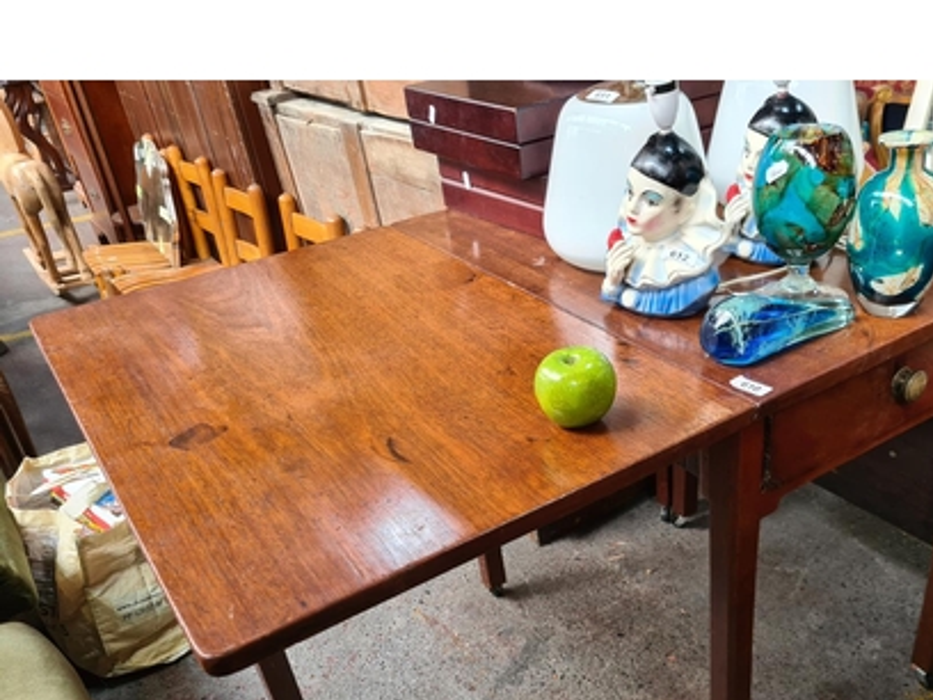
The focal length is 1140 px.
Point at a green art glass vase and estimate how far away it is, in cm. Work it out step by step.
Position in the image: (899, 227)
Edge pixels: (886, 316), (915, 129)
Size in the image = sqrt((915 - 886)^2 + (316 - 129)^2) = 189 px
Actual size: about 18.1 cm
Distance from the camera = focal length * actual size / size in the image = 1140 * 18.1 / 189 = 109.2 cm
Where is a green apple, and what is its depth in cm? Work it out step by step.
Position in the image: (575, 385)
Edge pixels: (536, 394), (613, 378)
Size in the image = sqrt((613 - 536)^2 + (394 - 378)^2) = 79 px
Actual size: about 6.9 cm
Distance from the camera = focal length * actual size / size in the image = 1140 * 6.9 / 79 = 99.6 cm
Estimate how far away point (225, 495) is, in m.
0.962
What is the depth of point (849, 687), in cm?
163.2
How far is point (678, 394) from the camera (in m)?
1.050
